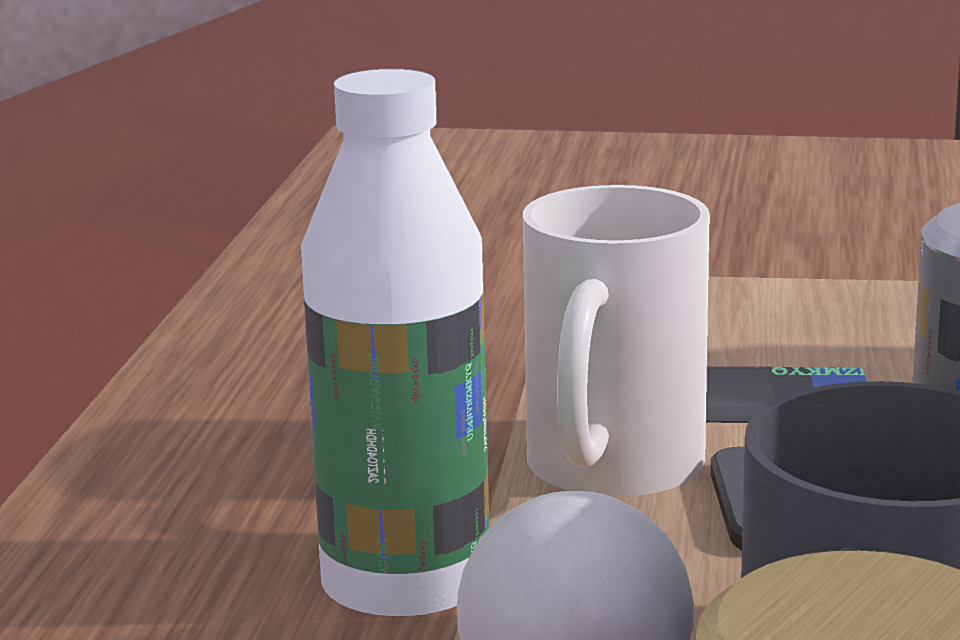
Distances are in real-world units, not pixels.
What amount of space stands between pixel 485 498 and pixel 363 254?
0.097 meters

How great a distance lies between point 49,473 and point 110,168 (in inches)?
108.17

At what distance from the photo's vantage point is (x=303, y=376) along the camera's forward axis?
816 millimetres

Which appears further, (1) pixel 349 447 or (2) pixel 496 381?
(2) pixel 496 381

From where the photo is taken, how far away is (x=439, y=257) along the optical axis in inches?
23.36

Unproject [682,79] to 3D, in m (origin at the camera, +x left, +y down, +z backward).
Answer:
(-0.394, -0.468, -3.892)

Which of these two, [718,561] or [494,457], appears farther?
[494,457]

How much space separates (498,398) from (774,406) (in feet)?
0.833

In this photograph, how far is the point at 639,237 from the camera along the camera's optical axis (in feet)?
2.409

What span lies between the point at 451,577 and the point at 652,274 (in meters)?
0.127

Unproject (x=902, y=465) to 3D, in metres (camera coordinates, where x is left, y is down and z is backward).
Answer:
(-0.120, 0.041, -0.566)

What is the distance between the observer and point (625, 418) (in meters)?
0.695

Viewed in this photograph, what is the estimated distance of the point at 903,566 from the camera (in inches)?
15.71

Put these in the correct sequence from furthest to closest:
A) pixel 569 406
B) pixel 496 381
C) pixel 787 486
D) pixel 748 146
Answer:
pixel 748 146, pixel 496 381, pixel 569 406, pixel 787 486

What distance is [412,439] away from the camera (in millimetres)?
609

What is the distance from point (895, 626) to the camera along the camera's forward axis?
37.7cm

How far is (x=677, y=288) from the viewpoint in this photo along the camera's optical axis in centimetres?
68.4
